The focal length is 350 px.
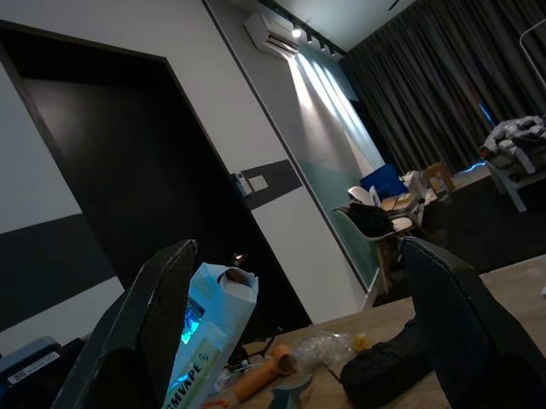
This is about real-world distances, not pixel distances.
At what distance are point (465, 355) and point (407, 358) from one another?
0.381m

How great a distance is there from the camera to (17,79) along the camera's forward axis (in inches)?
40.14

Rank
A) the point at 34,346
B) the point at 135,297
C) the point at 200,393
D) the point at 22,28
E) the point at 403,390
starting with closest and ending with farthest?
the point at 135,297 → the point at 200,393 → the point at 34,346 → the point at 403,390 → the point at 22,28

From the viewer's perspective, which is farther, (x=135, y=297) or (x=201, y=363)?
(x=201, y=363)

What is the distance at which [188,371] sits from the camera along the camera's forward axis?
0.183 meters

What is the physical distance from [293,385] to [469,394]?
18.78 inches

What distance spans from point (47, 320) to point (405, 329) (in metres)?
0.819

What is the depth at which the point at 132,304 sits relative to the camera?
7.2 centimetres

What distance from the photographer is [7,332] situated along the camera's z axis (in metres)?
0.768

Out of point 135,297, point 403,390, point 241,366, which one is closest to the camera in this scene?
point 135,297

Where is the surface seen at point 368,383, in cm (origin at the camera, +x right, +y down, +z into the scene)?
(10.8, 21.4, 39.9)

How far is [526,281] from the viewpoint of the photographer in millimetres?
445

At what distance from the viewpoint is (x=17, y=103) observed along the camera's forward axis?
0.988 meters

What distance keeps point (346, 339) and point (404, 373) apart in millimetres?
178

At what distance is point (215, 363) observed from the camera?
183 mm

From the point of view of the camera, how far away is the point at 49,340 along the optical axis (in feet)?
0.823

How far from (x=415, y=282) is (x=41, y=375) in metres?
0.256

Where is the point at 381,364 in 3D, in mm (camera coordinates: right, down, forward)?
(127, 197, 410)

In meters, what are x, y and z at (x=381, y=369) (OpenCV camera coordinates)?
(0.125, 0.200, 0.403)

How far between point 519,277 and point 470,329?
1.618 feet

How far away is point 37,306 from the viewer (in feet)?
2.681

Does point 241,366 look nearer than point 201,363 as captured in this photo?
No

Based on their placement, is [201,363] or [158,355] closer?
[158,355]
